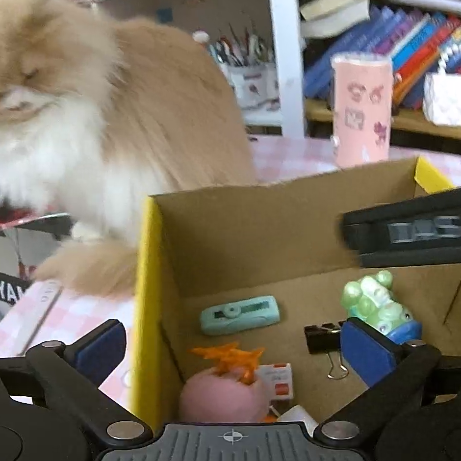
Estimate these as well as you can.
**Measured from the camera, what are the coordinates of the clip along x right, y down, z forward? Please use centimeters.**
7.2, 8.3, 27.9

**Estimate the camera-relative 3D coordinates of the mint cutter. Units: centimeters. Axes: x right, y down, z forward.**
0.4, 6.8, 30.4

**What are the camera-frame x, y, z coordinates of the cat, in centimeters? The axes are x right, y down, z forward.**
-13.7, -11.4, 28.2

